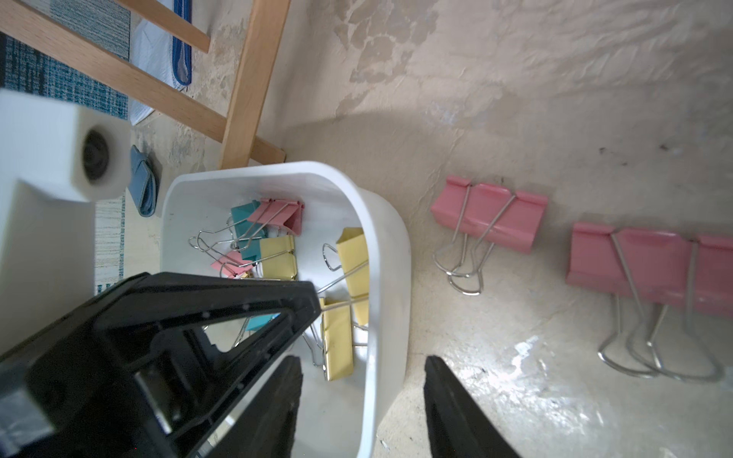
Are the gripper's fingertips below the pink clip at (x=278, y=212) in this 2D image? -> yes
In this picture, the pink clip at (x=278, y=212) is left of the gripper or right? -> left
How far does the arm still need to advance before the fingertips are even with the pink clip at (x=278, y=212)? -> 0.14m
